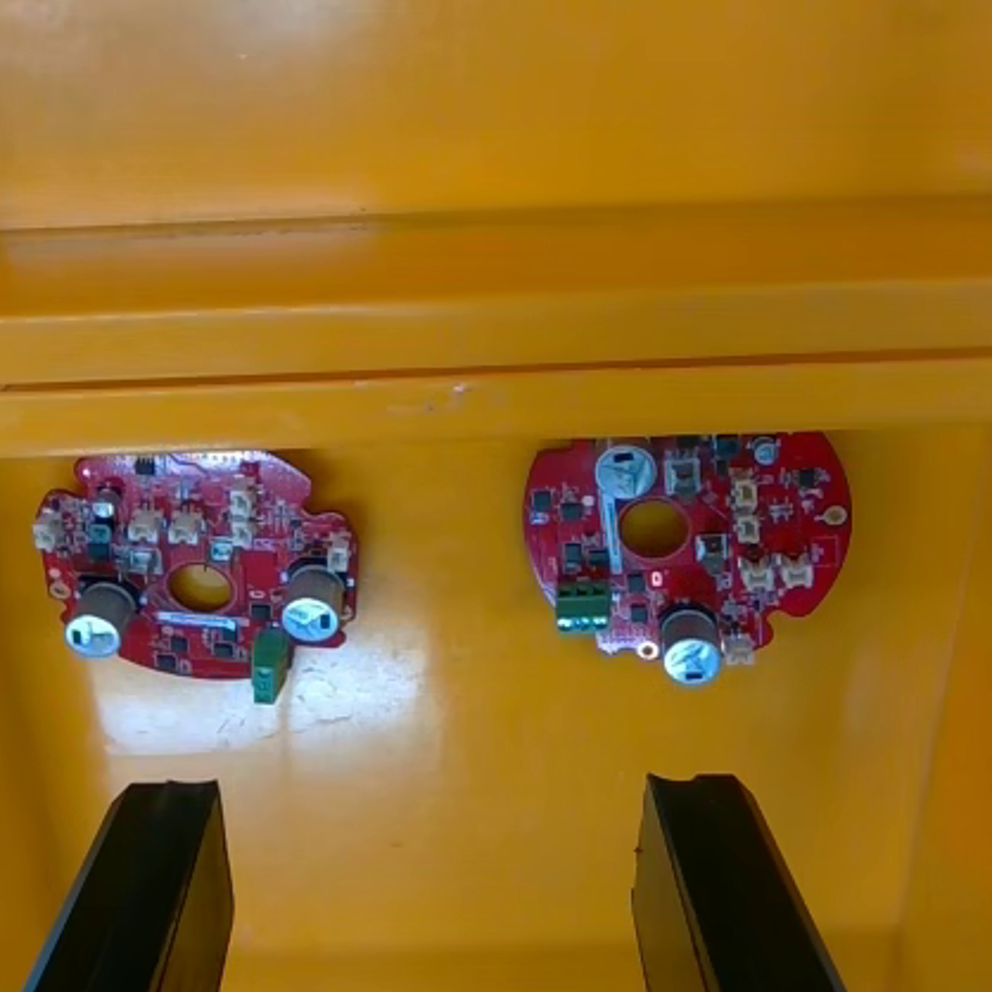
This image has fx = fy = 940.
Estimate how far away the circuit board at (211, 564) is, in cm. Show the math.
True size ~ 9.1 cm
Endpoints: (47, 570), (358, 560)
Size in the image = sqrt((358 - 47)**2 + (570 - 560)**2) = 311 px
Distance = focal length * true size / size in the image = 940 * 9.1 / 311 = 27.5 cm
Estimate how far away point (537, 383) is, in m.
0.192
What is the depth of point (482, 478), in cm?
27.1
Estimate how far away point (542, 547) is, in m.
0.274
